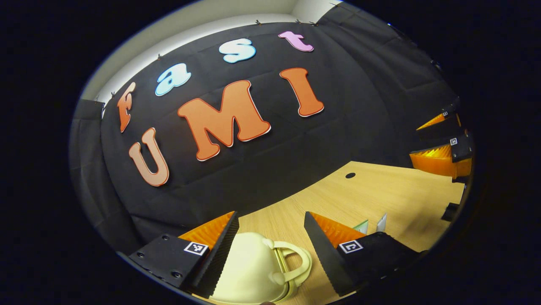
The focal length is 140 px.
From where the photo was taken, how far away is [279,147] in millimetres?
649

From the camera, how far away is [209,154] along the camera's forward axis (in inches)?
23.05

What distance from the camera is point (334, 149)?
2.300 ft

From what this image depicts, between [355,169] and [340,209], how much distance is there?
0.307 metres

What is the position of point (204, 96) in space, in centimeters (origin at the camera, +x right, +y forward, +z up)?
(-32.5, 55.2, 32.7)

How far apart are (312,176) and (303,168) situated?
0.248ft

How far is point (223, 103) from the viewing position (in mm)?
574

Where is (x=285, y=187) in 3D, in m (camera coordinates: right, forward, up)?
(0.078, 0.678, -0.190)

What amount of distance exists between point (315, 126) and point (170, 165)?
797mm

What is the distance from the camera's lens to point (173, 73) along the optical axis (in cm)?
50.0

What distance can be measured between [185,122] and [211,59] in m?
0.447

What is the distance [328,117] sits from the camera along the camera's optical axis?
678 millimetres

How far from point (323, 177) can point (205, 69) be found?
0.955m

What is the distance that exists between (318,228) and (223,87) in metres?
0.704

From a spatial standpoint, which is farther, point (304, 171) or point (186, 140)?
point (304, 171)

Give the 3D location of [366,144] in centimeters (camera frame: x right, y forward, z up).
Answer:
(60.7, 69.7, 7.7)

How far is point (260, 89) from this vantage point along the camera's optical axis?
0.602 m

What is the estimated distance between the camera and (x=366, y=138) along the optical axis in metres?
0.684

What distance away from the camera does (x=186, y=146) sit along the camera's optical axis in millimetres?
563

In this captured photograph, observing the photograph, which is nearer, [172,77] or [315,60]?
[172,77]
